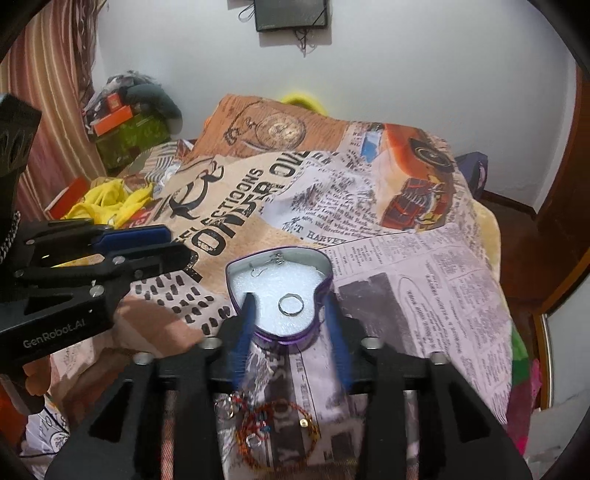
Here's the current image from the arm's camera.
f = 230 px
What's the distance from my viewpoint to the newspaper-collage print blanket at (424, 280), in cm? Around 21 centimeters.
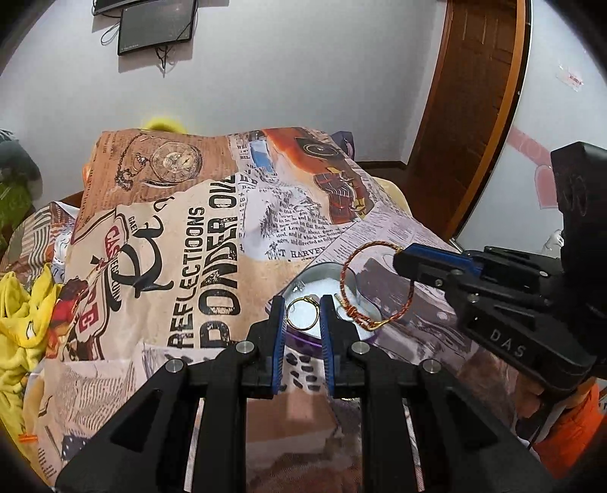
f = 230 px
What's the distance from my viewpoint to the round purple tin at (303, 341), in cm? Around 19 centimeters.
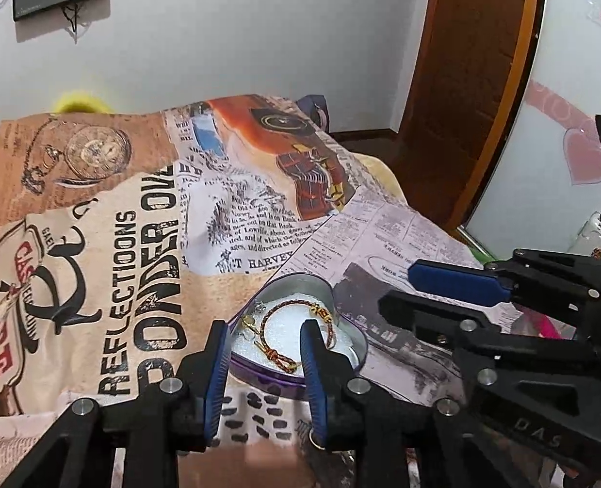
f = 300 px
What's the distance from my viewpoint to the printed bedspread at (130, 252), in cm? Around 26 centimeters.
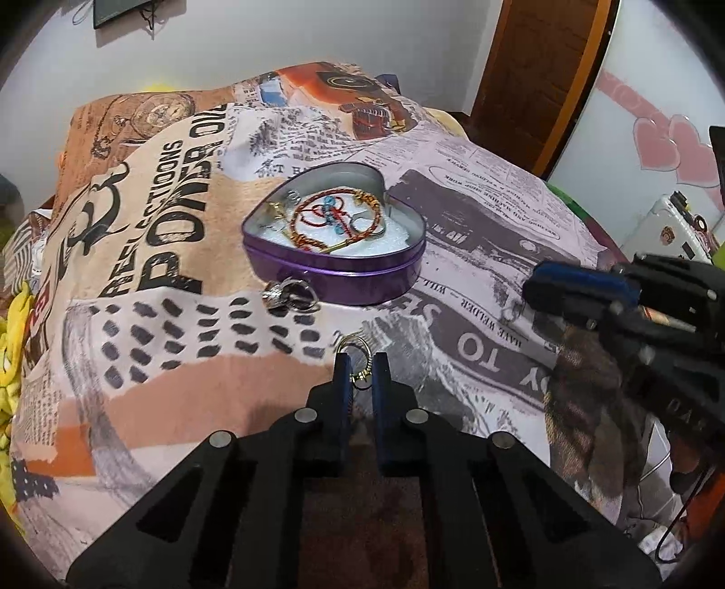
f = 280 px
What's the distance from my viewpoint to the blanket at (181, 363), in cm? Around 10 centimeters.
